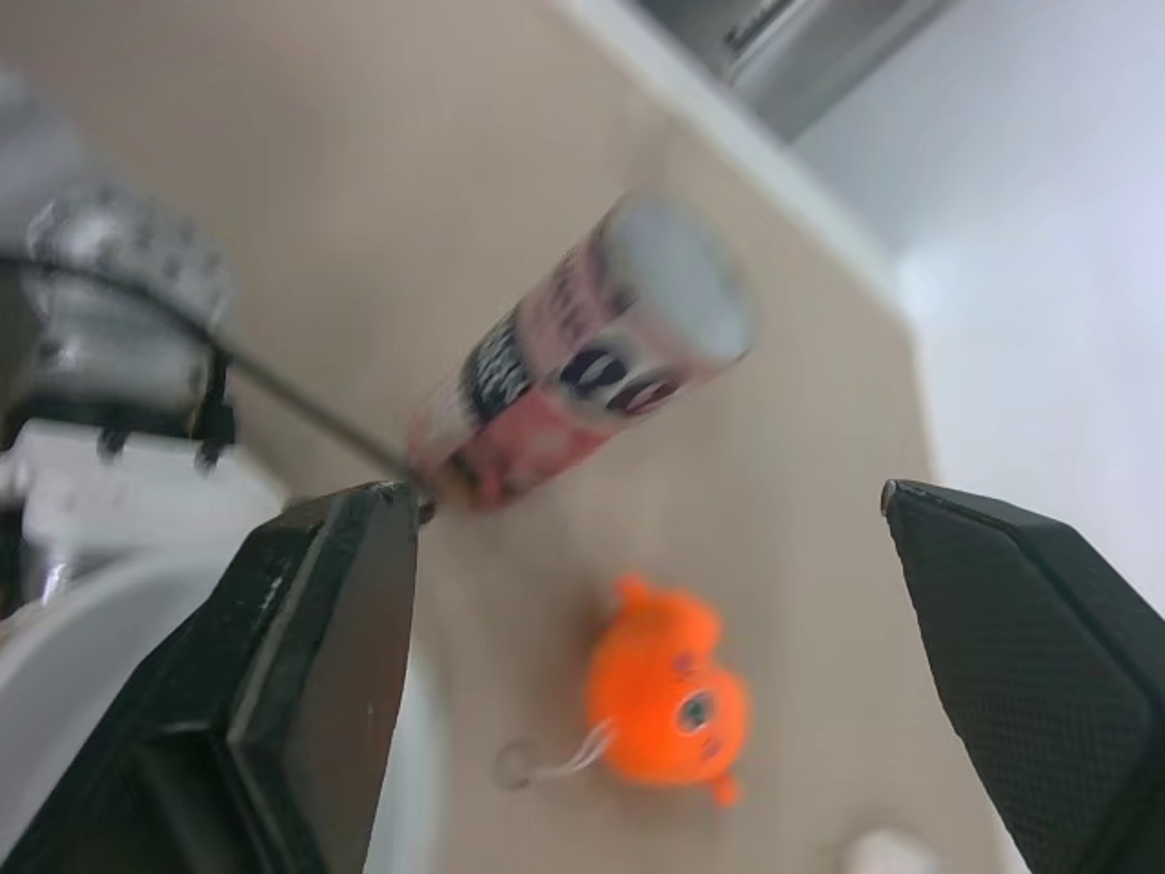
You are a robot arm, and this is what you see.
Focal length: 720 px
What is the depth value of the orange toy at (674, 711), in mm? I'd estimate 303 mm.
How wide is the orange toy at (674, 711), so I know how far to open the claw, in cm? Approximately 7.6 cm.
